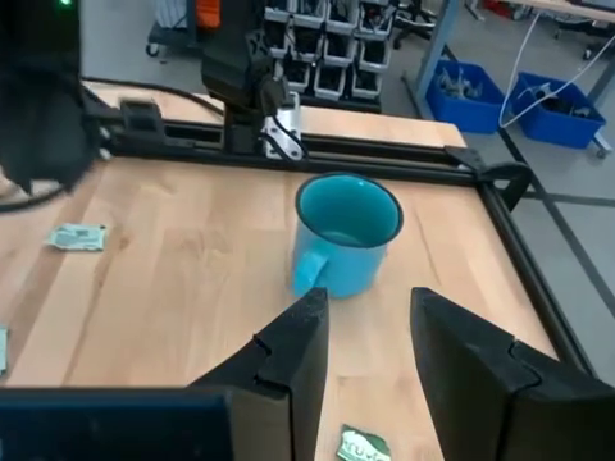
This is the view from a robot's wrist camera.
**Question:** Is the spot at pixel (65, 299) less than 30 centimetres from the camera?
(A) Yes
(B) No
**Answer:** B

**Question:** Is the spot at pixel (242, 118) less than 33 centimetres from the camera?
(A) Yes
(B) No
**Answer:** B

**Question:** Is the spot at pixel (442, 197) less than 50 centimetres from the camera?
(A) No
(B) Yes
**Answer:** A

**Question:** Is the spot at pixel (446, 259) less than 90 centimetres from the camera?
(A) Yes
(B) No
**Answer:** A

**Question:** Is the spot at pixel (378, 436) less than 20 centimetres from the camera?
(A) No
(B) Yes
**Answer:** A

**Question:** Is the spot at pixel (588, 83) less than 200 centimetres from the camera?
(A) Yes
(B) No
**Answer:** B

